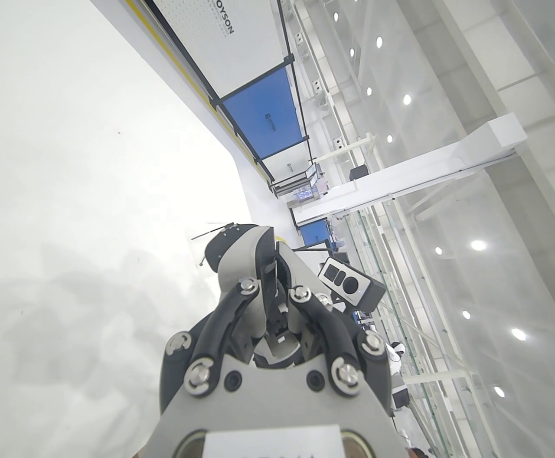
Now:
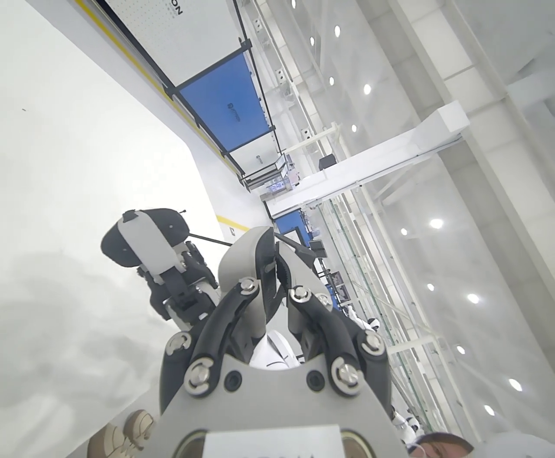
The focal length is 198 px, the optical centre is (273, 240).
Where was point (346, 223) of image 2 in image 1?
[374, 236]
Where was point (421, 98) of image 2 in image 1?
[467, 111]
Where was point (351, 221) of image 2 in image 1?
[379, 235]
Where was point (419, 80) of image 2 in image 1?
[465, 92]
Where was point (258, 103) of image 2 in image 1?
[294, 113]
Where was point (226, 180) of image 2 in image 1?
[258, 186]
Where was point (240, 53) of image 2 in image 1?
[282, 66]
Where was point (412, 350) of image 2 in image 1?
[438, 383]
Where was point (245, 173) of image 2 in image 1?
[275, 180]
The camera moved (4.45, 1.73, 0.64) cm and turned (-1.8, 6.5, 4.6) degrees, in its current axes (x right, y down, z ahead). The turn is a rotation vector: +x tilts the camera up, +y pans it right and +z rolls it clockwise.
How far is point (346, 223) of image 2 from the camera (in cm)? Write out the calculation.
In image 1: (374, 236)
Lens distortion: small
Corrected for the turn = (374, 236) rotated by (1.8, -6.5, -4.6) degrees = (346, 223)
Disparity in x = 346 - 346 = 0 px, too small to triangulate
Estimated depth ≈ 465.8 cm
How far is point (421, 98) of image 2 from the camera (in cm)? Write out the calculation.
In image 1: (467, 111)
Lens distortion: too large to triangulate
Estimated depth ≈ 251.9 cm
